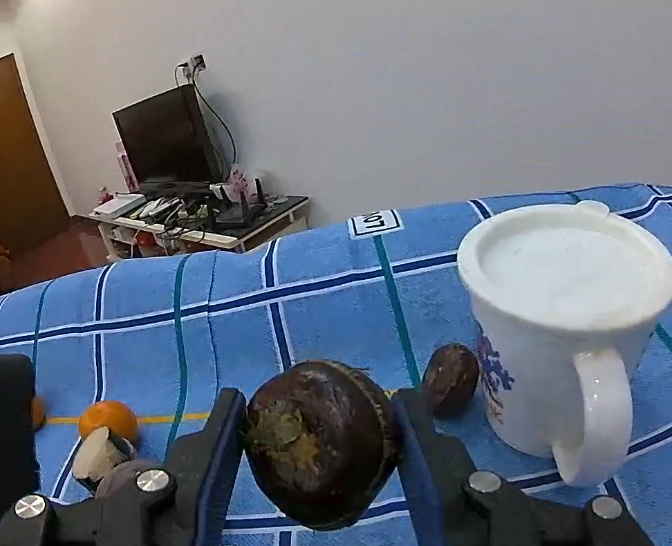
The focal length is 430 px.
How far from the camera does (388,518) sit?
0.171 meters

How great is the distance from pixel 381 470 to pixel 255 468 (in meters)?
0.033

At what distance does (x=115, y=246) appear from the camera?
7.728ft

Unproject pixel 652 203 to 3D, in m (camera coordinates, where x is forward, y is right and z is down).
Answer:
(0.262, 0.248, -0.057)

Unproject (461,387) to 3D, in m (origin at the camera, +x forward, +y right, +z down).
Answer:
(0.205, 0.064, 0.058)

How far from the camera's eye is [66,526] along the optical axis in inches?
2.33

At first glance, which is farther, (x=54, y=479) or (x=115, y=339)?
(x=115, y=339)

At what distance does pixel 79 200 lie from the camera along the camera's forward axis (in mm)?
3537

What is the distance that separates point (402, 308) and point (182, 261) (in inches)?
7.04

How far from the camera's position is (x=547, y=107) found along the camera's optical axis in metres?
0.933

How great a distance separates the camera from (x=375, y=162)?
1.364 metres

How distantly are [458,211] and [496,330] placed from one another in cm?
15.6

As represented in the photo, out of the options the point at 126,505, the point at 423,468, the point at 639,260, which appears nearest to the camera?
the point at 126,505

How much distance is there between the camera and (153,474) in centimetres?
7.6

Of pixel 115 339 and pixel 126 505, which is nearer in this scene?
pixel 126 505

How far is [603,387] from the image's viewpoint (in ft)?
0.406

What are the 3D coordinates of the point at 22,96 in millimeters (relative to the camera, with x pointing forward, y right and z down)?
(3195, -3165, -1863)

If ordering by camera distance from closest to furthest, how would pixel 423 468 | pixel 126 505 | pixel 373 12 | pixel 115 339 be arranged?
pixel 126 505 → pixel 423 468 → pixel 115 339 → pixel 373 12

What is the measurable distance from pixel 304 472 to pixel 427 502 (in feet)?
0.108

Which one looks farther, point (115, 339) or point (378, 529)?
point (115, 339)

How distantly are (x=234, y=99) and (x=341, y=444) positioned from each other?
173.0 centimetres

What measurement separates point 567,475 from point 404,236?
187 millimetres

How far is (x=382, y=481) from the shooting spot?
0.100m
